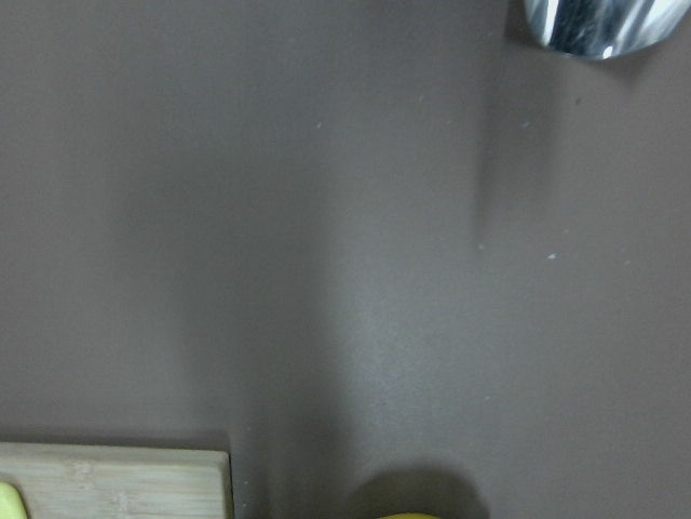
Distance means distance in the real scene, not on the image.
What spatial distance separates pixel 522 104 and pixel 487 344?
0.429ft

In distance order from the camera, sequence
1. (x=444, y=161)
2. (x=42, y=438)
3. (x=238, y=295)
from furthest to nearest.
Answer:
(x=42, y=438)
(x=238, y=295)
(x=444, y=161)

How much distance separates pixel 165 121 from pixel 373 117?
0.111 metres

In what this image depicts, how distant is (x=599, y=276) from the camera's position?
10.68 inches

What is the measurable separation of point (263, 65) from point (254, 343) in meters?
0.154

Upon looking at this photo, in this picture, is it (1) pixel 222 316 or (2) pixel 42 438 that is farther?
(2) pixel 42 438

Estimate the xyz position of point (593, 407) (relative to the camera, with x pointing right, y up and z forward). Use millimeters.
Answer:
(142, -86, 287)

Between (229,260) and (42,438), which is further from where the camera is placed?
(42,438)

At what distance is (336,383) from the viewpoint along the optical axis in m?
0.293

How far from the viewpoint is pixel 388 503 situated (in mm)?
307

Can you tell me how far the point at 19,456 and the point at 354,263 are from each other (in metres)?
0.235

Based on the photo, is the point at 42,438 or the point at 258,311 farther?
the point at 42,438

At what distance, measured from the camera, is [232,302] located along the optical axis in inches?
11.31

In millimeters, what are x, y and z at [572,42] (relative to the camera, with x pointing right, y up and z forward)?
(108, 103, 238)

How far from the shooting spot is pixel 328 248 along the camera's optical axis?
277mm

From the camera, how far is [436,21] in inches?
9.85

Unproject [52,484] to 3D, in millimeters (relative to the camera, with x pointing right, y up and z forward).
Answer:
(-178, -137, 300)

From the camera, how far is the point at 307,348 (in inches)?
11.42

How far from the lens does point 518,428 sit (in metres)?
0.292

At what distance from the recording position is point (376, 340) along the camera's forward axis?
0.287 m

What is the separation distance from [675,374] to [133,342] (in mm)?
312

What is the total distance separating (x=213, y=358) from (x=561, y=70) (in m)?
0.246

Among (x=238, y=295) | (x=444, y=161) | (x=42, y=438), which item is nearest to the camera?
(x=444, y=161)
